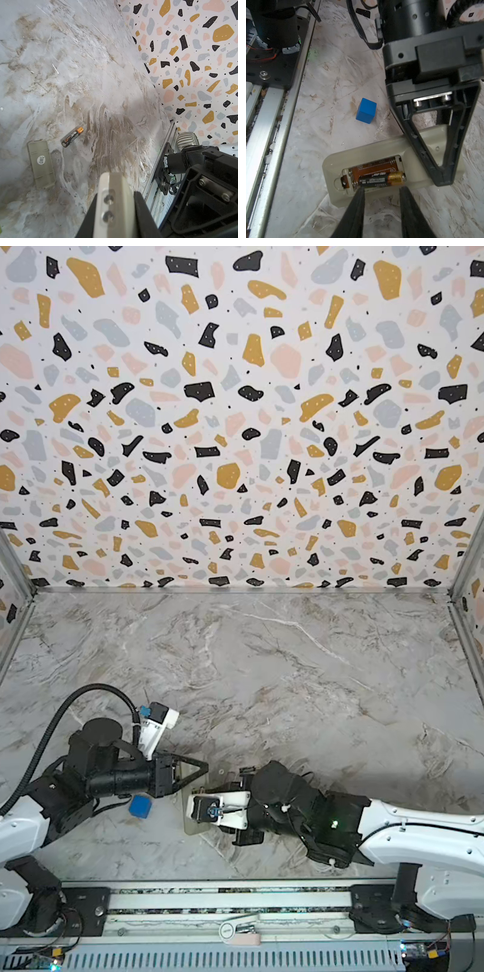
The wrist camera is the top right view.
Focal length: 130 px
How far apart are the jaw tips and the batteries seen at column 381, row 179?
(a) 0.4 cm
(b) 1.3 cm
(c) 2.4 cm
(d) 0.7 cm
(c) 2.4 cm
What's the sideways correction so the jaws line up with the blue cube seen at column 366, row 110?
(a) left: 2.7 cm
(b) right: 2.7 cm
(a) left: 2.7 cm
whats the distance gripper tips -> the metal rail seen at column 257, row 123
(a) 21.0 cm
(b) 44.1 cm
(a) 21.0 cm
